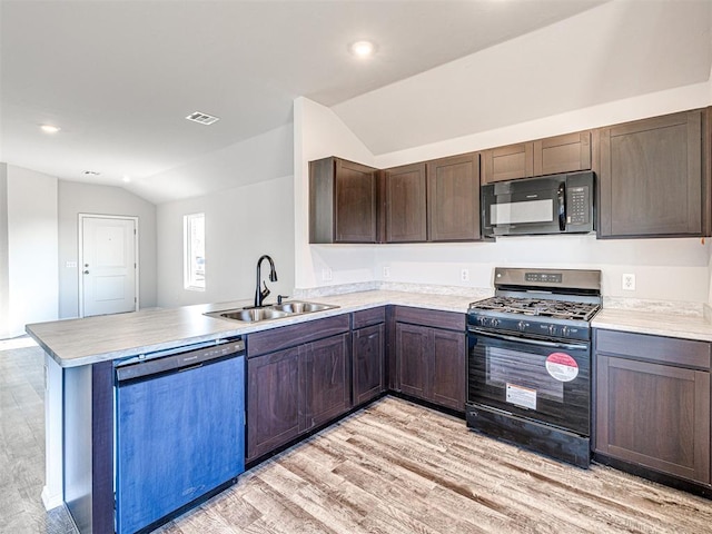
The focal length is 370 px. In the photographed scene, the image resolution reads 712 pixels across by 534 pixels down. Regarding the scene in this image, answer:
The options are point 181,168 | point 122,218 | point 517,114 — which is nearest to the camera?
point 517,114

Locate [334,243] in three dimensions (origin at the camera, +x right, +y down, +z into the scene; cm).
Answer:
(-19, -21, 319)

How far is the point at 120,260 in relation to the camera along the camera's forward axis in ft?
24.6

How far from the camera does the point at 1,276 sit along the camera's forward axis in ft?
18.3

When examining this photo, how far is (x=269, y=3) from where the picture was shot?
204 centimetres

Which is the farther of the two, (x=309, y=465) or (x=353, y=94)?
(x=353, y=94)

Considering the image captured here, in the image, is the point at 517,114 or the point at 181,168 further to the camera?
the point at 181,168

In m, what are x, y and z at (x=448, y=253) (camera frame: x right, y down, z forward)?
(0.90, -0.13, 3.58)

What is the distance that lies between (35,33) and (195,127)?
1.76m

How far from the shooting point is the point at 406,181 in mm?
3484

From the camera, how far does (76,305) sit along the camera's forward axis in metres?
6.89

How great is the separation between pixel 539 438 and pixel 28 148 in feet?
21.3

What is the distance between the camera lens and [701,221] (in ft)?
7.14

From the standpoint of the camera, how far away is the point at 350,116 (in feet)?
11.8

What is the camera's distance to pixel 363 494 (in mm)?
2027

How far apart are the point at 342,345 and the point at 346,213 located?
1.18 meters

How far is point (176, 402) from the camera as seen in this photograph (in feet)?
5.89

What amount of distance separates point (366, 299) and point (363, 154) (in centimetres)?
167

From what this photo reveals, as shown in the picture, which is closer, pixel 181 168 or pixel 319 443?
pixel 319 443

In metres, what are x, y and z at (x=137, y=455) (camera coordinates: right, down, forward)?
(-0.98, 0.84, 1.65)

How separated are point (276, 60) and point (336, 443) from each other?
274 centimetres

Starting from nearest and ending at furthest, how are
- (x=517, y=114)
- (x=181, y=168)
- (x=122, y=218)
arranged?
1. (x=517, y=114)
2. (x=181, y=168)
3. (x=122, y=218)

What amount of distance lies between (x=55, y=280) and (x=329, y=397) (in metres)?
6.10
